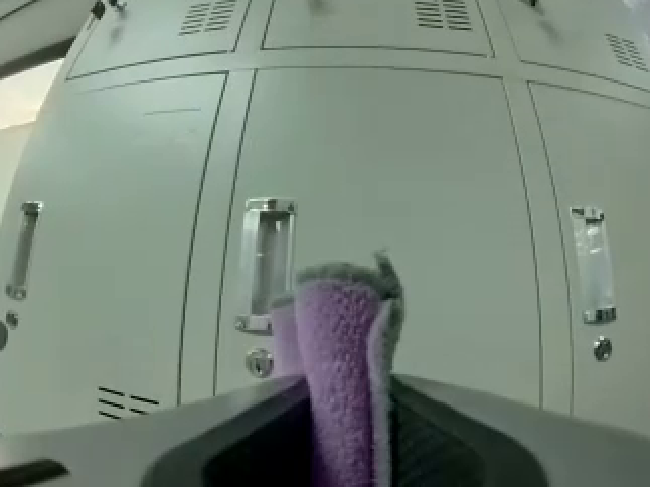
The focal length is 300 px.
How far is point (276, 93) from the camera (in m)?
0.28
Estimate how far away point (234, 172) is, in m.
0.26
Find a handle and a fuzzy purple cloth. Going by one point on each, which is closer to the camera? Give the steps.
Handle: pixel (268, 218), depth ≈ 24.5 cm
Fuzzy purple cloth: pixel (349, 310), depth ≈ 9.4 cm
Comparison: 9.4 < 24.5
Closer to the camera: fuzzy purple cloth
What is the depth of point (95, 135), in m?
0.27
